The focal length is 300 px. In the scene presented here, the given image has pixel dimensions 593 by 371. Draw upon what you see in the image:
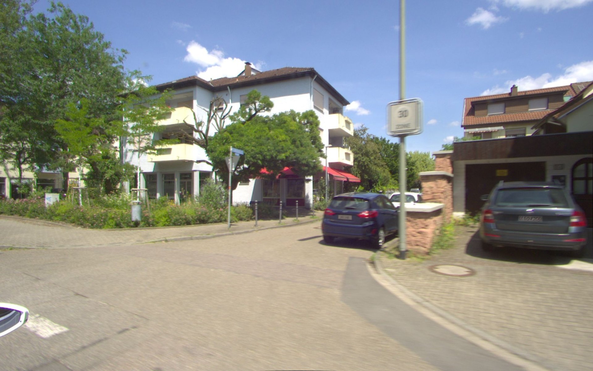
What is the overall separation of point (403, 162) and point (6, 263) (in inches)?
1903

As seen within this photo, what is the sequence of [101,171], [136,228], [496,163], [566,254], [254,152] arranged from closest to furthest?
[566,254] → [496,163] → [136,228] → [254,152] → [101,171]

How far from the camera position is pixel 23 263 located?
21.0ft

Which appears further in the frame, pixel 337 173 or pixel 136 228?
pixel 337 173

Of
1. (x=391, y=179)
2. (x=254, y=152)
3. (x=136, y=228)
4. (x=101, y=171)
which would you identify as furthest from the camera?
(x=391, y=179)

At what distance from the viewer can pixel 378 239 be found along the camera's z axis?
26.2 ft

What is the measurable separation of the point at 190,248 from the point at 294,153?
8.81 meters

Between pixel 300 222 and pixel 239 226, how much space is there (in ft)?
12.6

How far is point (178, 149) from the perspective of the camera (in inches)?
943

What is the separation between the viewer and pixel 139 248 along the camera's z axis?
27.3ft

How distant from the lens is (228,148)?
45.5 feet

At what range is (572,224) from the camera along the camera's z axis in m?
5.32

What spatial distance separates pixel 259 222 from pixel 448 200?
8.34 m

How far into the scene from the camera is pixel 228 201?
14035 millimetres

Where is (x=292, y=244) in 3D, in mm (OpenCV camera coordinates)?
(-114, 1473, 8680)

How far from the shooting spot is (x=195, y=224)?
41.5 ft

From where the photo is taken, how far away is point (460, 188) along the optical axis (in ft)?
35.2

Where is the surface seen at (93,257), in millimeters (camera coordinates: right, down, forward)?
(-4797, 1493, 7146)

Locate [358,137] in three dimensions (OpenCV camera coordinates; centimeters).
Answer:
(653, -543, 3195)

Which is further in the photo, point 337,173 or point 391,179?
point 391,179

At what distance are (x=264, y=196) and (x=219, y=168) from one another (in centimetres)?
815

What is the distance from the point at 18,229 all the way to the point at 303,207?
15.8 meters
